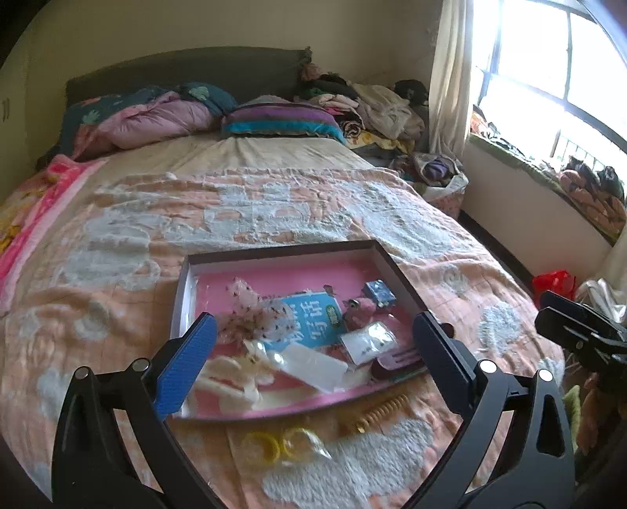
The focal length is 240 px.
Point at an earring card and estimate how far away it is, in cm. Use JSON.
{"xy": [368, 341], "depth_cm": 26.3}
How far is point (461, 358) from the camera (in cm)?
6.9
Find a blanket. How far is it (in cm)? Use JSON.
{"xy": [118, 219], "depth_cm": 40.4}
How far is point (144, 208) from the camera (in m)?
0.444
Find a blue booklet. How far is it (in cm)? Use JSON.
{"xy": [310, 317], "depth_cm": 29.6}
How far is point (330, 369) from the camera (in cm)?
22.2
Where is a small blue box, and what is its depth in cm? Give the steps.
Pixel: (378, 294)
Endpoints: (368, 281), (389, 307)
Size in pixels = sqrt((389 - 368)^2 + (307 - 281)^2) = 33 px
True size: about 4.5 cm
Distance = focal length * true size / size in pixels = 240 * 4.5 / 33 = 32.7 cm
